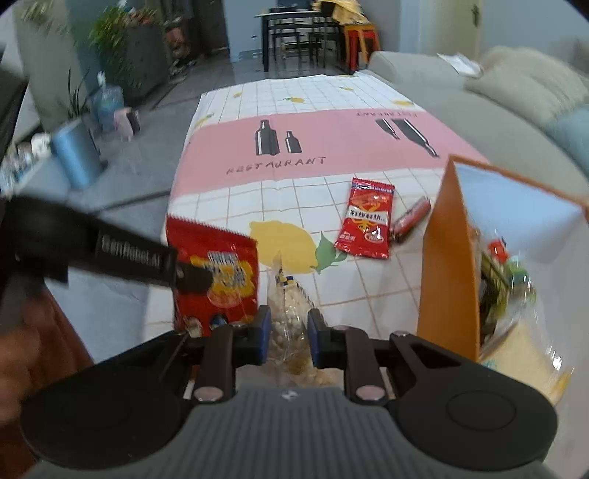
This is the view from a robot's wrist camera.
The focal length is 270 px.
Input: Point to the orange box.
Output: (445, 265)
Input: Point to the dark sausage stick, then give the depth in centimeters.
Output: (411, 219), 30cm
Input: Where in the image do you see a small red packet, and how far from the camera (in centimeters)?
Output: (368, 221), 32cm
